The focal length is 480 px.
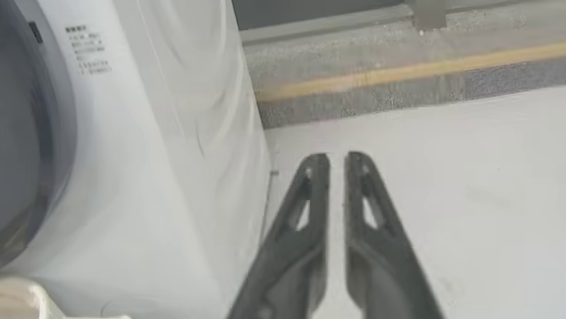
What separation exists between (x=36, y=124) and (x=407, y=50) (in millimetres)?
920

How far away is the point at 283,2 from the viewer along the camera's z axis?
4.176 ft

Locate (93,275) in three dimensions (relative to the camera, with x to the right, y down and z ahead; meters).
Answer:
(-0.226, 0.137, 0.618)

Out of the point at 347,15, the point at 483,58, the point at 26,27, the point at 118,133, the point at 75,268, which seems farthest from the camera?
the point at 347,15

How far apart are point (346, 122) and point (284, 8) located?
14.83 inches

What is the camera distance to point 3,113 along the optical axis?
47.1 cm

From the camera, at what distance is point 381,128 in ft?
3.648

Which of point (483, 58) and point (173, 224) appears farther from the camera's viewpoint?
point (483, 58)

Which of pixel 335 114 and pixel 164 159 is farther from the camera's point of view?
pixel 335 114

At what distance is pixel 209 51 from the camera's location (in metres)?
0.688

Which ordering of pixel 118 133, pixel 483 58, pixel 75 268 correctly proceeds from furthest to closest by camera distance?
pixel 483 58 → pixel 75 268 → pixel 118 133

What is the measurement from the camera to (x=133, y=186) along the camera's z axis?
54.2 cm

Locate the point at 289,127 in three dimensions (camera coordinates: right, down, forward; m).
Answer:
(0.017, -0.081, 1.212)

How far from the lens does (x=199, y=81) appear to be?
2.081 ft

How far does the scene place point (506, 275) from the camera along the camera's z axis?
688mm

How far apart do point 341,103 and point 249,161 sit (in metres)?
0.406

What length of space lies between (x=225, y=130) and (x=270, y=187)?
28.6 cm

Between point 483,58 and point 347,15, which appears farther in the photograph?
point 347,15

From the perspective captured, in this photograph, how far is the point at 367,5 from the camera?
4.163 feet

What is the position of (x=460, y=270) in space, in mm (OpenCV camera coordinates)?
(270, 169, 719)

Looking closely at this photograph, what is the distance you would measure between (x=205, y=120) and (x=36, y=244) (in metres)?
0.239

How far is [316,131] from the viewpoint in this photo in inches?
45.63

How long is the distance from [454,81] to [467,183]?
0.339 m
